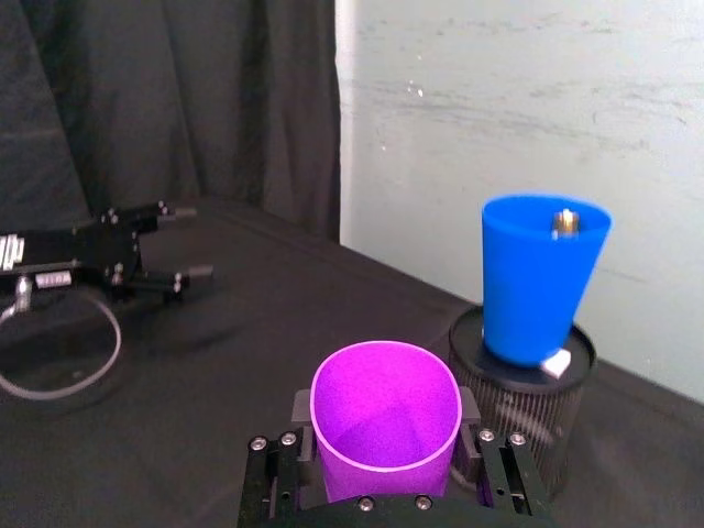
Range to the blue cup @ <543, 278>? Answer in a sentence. The camera is 207mm from the blue cup @ <543, 278>.
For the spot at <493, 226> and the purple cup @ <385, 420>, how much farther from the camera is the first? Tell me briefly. Something like 40mm.
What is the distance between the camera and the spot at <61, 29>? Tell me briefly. 625mm or so.
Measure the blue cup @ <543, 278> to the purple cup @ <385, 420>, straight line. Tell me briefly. Looks like 102mm.
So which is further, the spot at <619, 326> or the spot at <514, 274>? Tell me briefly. The spot at <619, 326>, I'd say.
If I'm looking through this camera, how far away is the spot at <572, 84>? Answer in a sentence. The spot at <572, 84> sits about 609mm away.
